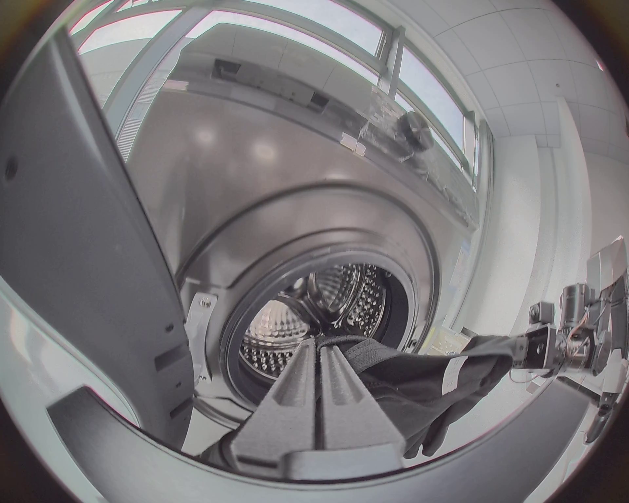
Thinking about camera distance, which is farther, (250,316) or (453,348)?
(453,348)

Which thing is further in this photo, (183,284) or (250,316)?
(250,316)

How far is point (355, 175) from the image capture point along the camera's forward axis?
172mm

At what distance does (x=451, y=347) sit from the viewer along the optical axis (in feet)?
2.295

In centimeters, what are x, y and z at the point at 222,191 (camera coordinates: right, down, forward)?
(-8.0, -5.3, 13.3)

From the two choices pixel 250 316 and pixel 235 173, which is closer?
pixel 235 173

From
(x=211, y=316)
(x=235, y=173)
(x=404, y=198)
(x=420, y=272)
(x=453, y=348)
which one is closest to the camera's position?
(x=235, y=173)

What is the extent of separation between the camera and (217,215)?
0.137m

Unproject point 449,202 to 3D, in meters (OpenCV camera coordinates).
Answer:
(0.232, -0.084, 0.237)

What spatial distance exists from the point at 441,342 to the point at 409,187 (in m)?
1.026

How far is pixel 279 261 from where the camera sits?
17.1 centimetres

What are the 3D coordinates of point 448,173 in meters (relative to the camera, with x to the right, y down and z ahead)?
(0.229, -0.132, 0.226)

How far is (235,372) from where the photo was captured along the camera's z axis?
17.6 centimetres

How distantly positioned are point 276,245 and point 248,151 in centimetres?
9.3

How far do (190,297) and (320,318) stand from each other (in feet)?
1.560

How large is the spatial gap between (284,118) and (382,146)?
0.114 meters

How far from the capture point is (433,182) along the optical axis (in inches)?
8.29

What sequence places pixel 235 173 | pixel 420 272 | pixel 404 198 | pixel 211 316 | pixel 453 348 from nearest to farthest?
pixel 235 173
pixel 211 316
pixel 404 198
pixel 420 272
pixel 453 348

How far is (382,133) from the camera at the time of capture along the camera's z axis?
6.43 inches

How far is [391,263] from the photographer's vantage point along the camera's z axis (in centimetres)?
22.2

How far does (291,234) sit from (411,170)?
17.9 cm

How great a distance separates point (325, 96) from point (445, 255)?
317 mm

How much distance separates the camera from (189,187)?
12.2 centimetres
